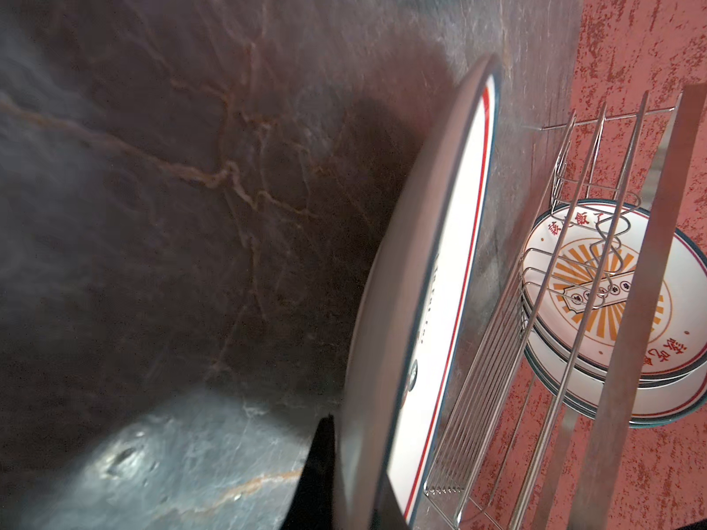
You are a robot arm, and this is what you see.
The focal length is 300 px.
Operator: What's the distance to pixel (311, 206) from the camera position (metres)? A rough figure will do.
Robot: 0.10 m
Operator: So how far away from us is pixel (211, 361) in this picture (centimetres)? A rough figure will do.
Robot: 9 cm
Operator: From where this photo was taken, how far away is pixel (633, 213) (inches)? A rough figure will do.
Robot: 13 in
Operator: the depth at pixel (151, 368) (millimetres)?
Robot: 74 mm
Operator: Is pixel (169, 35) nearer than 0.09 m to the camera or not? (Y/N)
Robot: Y
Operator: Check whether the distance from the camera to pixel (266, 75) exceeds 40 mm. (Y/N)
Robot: Y
